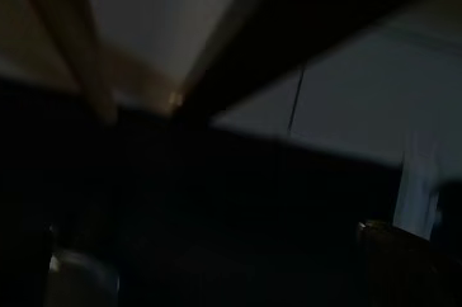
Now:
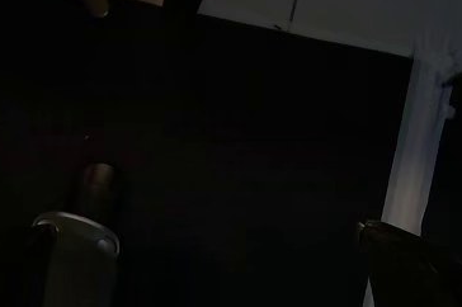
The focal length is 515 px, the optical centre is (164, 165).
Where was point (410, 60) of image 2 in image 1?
[399, 171]
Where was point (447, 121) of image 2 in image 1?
[435, 224]
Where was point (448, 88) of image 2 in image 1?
[435, 195]
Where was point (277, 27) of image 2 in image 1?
[276, 137]
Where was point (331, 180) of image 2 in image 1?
[327, 283]
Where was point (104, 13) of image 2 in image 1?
[114, 120]
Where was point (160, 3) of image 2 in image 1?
[169, 114]
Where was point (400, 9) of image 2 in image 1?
[390, 121]
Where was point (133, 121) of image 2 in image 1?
[139, 225]
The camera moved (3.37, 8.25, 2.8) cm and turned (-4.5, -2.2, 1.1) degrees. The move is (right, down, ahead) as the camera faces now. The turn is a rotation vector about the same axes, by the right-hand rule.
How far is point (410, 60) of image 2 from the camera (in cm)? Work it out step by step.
Same point in image 1: (399, 171)
Lens distortion: small
Corrected for the turn = (399, 171) rotated by (4.5, 2.2, -1.1) degrees = (424, 125)
Disparity in y = 125 - 60 = 65 px
Pixels from centre = 125 - 165 = -40 px
Depth = (focal length * move down - pixels from centre * move ahead) / disparity = (515 * 8.25 - (-40) * 2.8) / 65 = (4248.75 - (-112)) / 65 = 4360.75 / 65 = 67.1 cm
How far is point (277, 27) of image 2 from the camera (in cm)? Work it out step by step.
Same point in image 1: (276, 137)
Lens distortion: small
Corrected for the turn = (276, 137) rotated by (4.5, 2.2, -1.1) degrees = (297, 93)
Disparity in y = 93 - 27 = 66 px
Pixels from centre = 93 - 165 = -72 px
Depth = (focal length * move down - pixels from centre * move ahead) / disparity = (515 * 8.25 - (-72) * 2.8) / 66 = (4248.75 - (-201.6)) / 66 = 4450.35 / 66 = 67.4 cm
